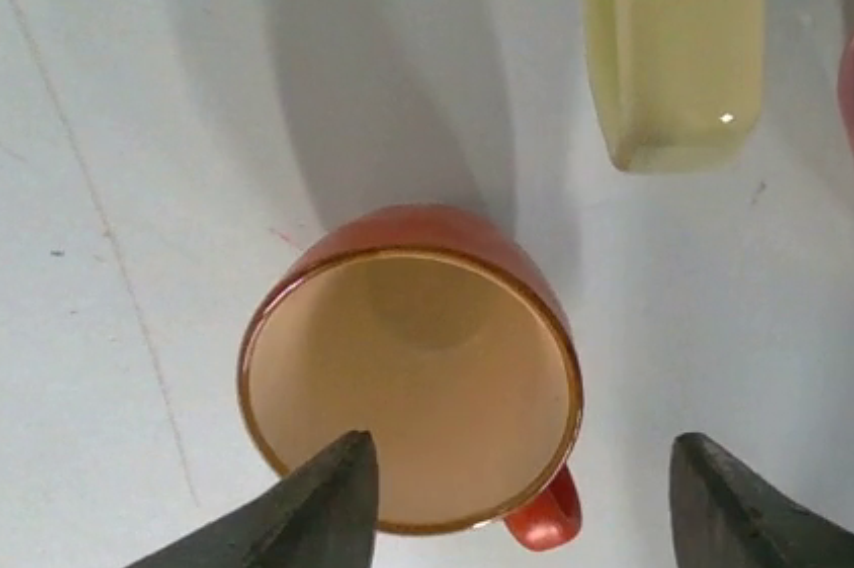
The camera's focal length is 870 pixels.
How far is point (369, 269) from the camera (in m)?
0.18
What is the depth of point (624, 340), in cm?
22.4
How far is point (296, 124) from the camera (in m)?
0.20
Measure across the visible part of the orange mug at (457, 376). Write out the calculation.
Real size ~ 6.5 cm
Opposite edges: (237, 373), (581, 379)
Size in pixels = sqrt((581 - 237)**2 + (379 - 373)**2) = 344 px
